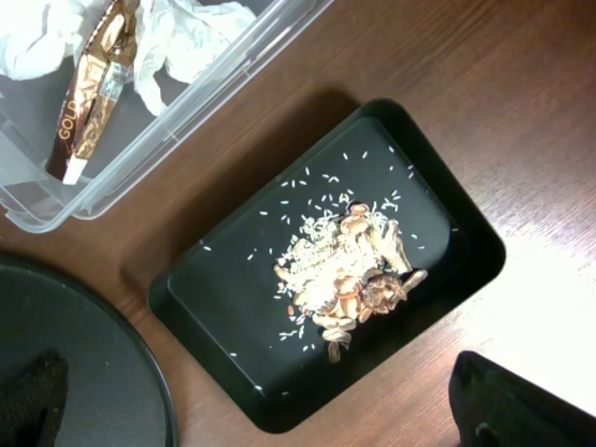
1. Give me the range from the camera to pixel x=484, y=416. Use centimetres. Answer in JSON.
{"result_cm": 8.5}
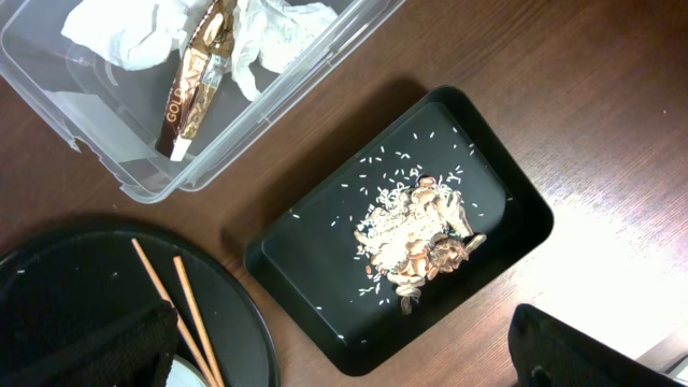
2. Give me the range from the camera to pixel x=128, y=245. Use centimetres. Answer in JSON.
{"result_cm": 38.3}
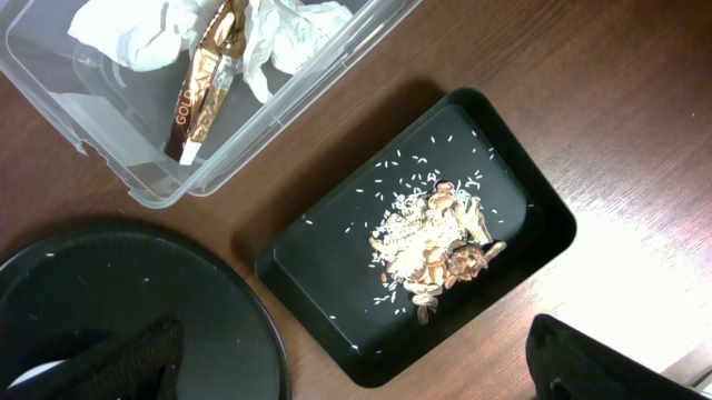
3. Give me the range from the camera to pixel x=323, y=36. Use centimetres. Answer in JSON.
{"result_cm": 33.2}
